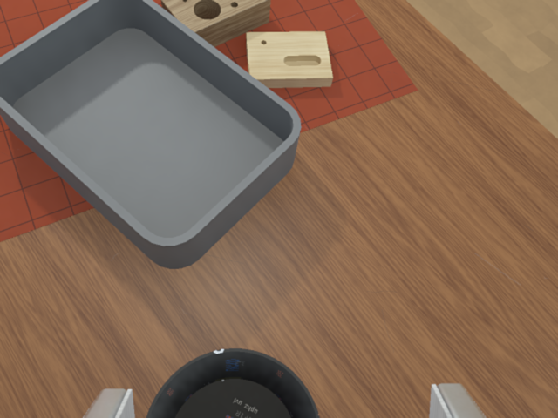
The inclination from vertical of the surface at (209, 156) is 90 degrees.
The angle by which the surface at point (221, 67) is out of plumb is 0 degrees.
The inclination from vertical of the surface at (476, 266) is 90 degrees.
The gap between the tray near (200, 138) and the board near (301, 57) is 20 mm.
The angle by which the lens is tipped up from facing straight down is 26 degrees.
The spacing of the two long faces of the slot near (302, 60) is 13 mm.
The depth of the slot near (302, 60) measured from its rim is 8 mm.
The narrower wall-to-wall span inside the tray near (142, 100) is 155 mm.
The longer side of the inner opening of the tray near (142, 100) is 224 mm.
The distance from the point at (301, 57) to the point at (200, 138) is 136 mm.
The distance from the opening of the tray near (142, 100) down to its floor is 46 mm.
